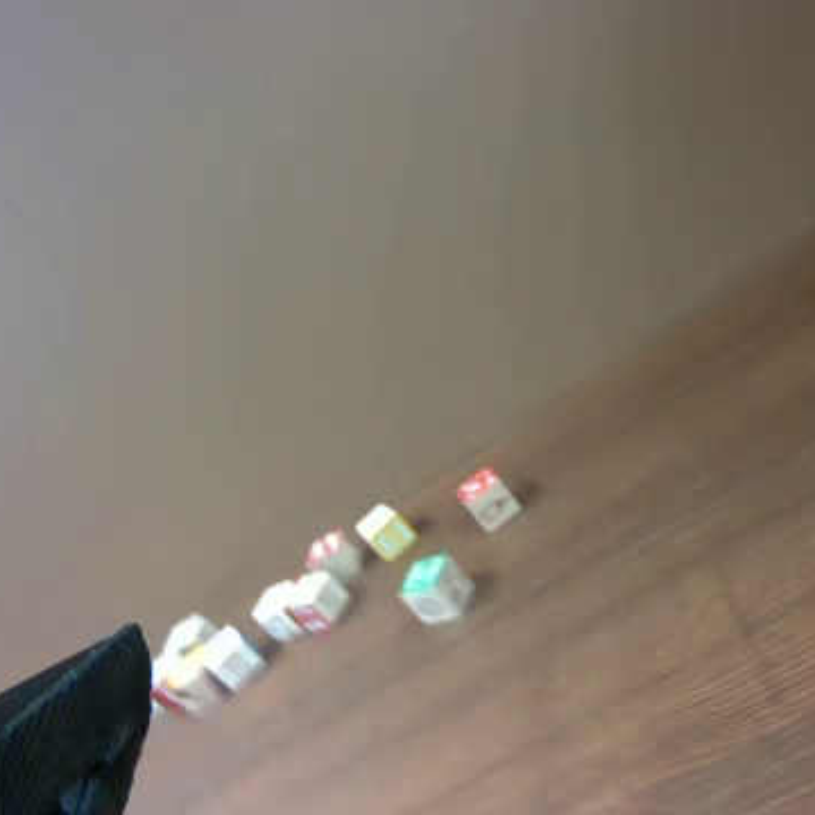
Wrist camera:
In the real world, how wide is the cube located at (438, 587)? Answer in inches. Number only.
1.7

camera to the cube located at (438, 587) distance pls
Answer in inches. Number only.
17.7

